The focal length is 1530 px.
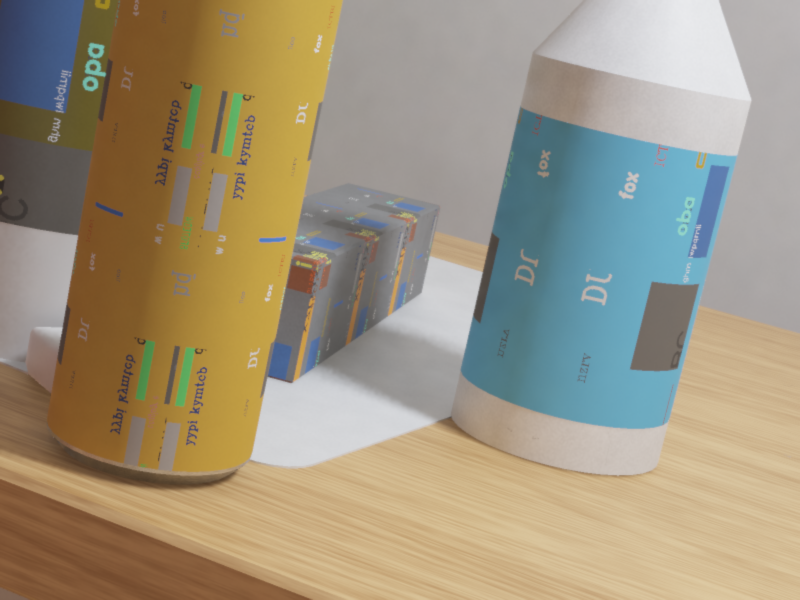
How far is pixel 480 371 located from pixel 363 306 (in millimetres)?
99

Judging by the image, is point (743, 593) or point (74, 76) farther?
point (74, 76)

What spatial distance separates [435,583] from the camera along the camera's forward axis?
13.89 inches

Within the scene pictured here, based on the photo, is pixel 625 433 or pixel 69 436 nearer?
pixel 69 436

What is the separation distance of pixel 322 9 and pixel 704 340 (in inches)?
15.41

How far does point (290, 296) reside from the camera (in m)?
0.483

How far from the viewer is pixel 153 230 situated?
0.359 metres

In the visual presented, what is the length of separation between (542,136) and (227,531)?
16.3 centimetres

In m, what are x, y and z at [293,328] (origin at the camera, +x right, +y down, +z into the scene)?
(-0.034, 0.009, 0.484)

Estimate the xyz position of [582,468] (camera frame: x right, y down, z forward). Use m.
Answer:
(0.055, 0.051, 0.461)

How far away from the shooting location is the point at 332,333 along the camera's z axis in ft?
1.717

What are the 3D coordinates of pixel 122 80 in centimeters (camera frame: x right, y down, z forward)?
(-6.5, -5.1, 36.0)

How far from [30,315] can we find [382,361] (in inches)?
5.48

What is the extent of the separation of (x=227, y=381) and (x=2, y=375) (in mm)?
95

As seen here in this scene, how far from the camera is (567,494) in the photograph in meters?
0.439

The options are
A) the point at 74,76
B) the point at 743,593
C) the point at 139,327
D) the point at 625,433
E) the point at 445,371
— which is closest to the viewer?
the point at 139,327

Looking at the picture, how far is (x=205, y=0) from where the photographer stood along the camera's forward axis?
1.140ft

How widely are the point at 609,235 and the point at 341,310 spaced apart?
0.117 meters

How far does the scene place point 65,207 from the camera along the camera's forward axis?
0.442 meters

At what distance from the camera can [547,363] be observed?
456 millimetres

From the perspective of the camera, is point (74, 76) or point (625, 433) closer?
point (74, 76)

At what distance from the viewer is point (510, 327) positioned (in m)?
0.462

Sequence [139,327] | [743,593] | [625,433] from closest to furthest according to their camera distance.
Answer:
[139,327]
[743,593]
[625,433]
